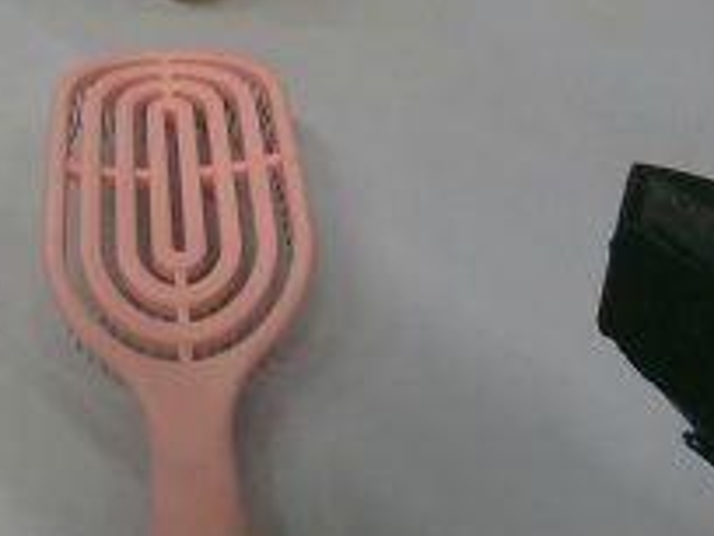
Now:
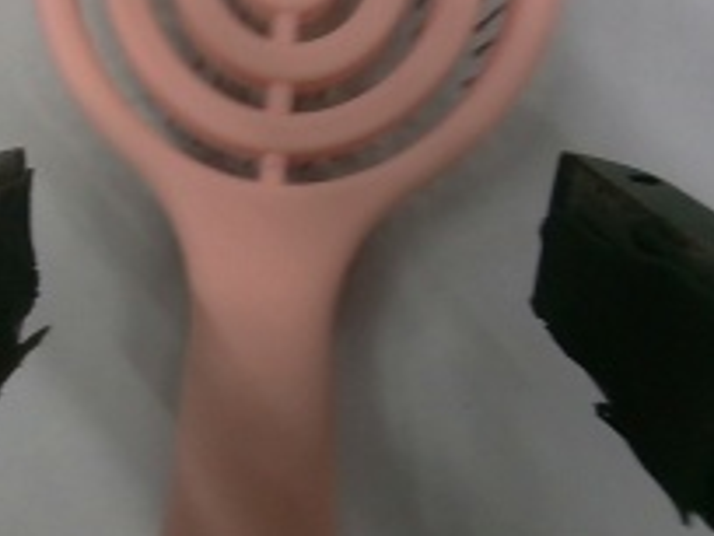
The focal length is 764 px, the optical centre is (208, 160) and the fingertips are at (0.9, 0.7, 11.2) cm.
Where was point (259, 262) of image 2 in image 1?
[184, 410]
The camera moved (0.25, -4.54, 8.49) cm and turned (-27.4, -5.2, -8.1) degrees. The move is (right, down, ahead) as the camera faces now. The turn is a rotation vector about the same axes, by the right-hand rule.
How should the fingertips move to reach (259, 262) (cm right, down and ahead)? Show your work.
In image 1: (184, 410)
Lens distortion: small
Without the rotation = (184, 410) rotated by (27.4, 5.2, 8.1) degrees = (246, 35)
Shift in y = 35 − 262 = -227 px
Pixels from centre = 35 − 160 = -125 px
Depth = (focal length × move down − pixels from centre × move ahead) / shift = (764 × (-4.54) − (-125) × 8.49) / (-227) = (-3468.56 − (-1061.25)) / (-227) = -2407.31 / (-227) = 10.6 cm
Right of the camera = (x − centre x) × depth / focal length = (259 − 208) × 10.6 / 764 = 0.7 cm
Down from the camera = (y − centre y) × depth / focal length = (262 − 160) × 10.6 / 764 = 1.4 cm
Offset = (right, down, depth) − fingertips = (0.7, 1.4, 10.6) − (0.9, 0.7, 11.2) = (-0.2, 0.7, -0.6) cm
Would the fingertips close on that exact spot? yes
